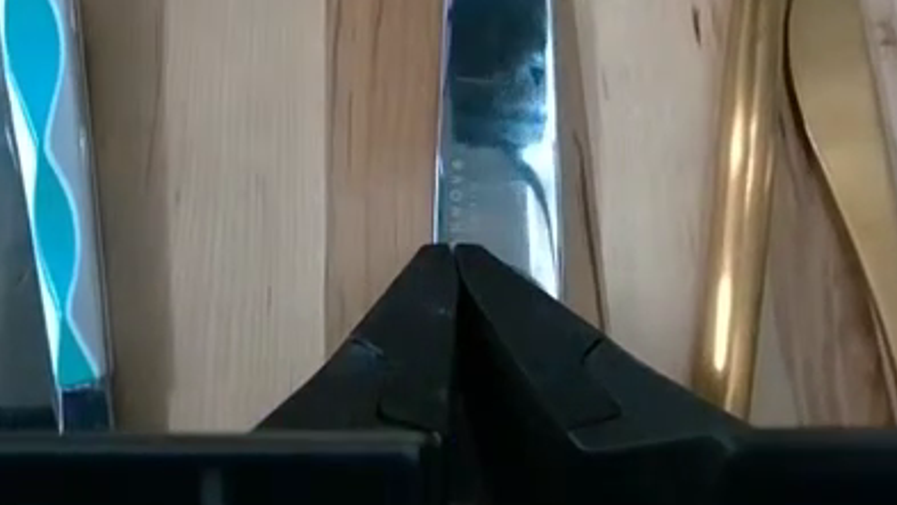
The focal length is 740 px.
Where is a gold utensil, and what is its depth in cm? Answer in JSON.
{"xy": [831, 78], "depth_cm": 12.6}
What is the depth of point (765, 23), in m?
0.124
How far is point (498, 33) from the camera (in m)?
0.119
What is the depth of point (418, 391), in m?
0.063
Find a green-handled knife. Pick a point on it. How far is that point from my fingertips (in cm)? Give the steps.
Where the fingertips would meet: at (456, 281), depth: about 11.0 cm
Green-handled knife: at (498, 181), depth: about 11.2 cm
Ahead = object depth - fingertip depth = 11.2 - 11.0 = 0.2 cm
Right of the fingertips: about 0.7 cm
Down from the fingertips: about -1.5 cm
Total distance = sqrt(ahead^2 + right^2 + down^2) = sqrt(0.2^2 + 0.7^2 + (-1.5)^2) = 1.7 cm
